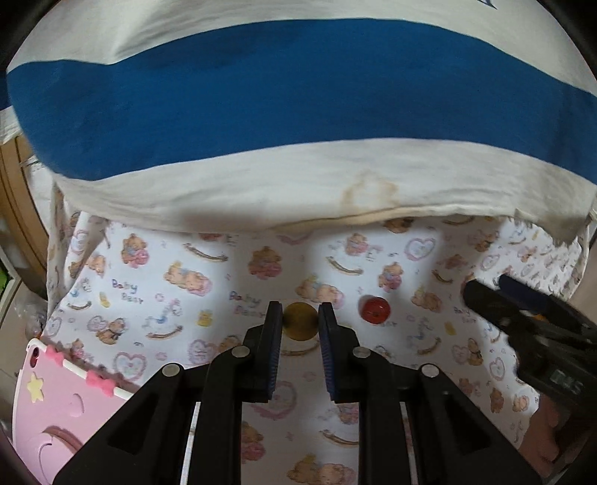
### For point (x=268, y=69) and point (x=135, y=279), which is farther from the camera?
Point (x=135, y=279)

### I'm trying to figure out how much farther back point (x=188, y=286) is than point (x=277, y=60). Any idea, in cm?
13.2cm

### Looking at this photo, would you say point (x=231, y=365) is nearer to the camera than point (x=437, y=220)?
Yep

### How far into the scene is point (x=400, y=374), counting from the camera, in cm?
6.8cm

